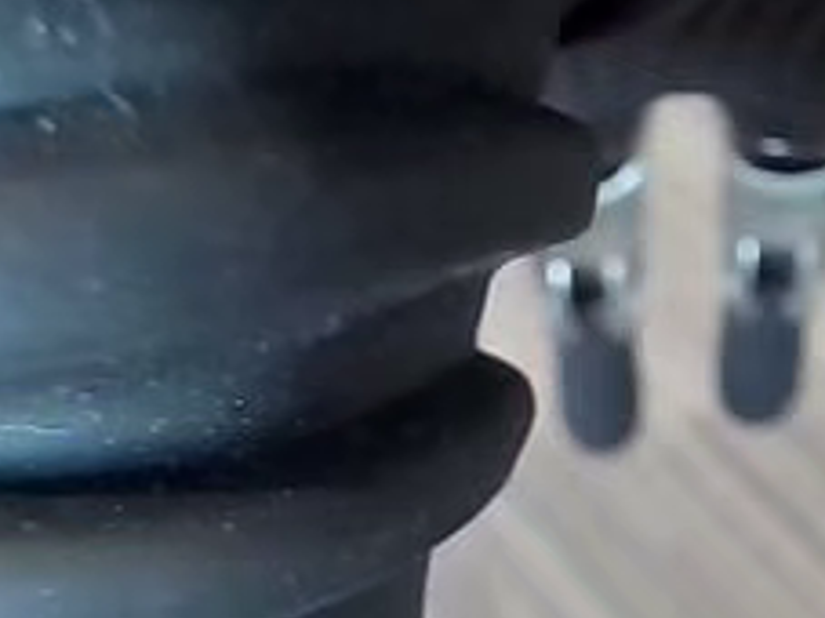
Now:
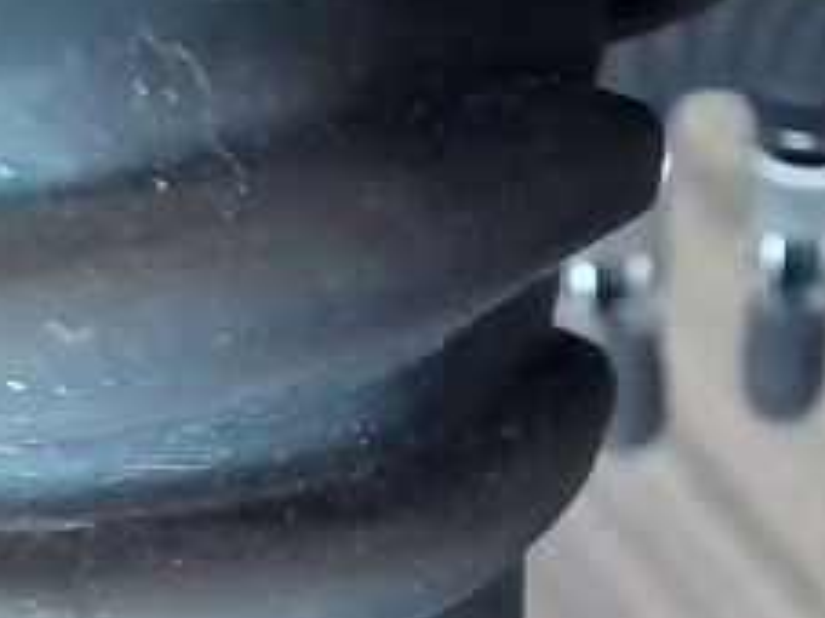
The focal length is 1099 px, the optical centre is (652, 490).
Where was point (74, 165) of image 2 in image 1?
moved
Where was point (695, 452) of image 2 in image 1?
out of view
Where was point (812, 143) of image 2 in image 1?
on the gripper
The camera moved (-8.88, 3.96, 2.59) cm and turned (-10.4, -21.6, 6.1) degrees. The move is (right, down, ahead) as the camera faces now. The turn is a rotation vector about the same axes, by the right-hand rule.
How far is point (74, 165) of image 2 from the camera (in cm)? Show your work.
In image 1: it moved, so can't triangulate
Estimated depth ≈ 4.7 cm
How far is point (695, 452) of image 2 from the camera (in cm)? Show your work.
In image 1: out of view, so can't triangulate
Estimated depth ≈ 65.9 cm
